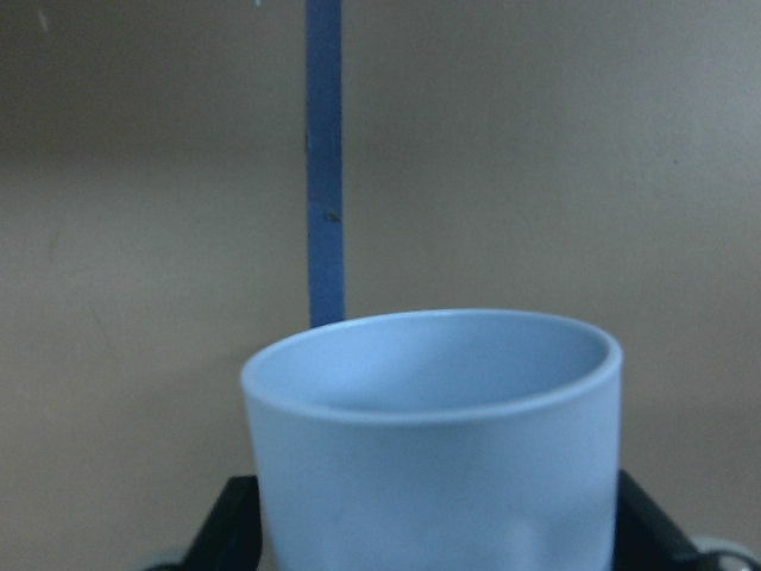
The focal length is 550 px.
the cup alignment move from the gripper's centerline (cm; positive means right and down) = 0.2, -2.9
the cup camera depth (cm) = 12.0
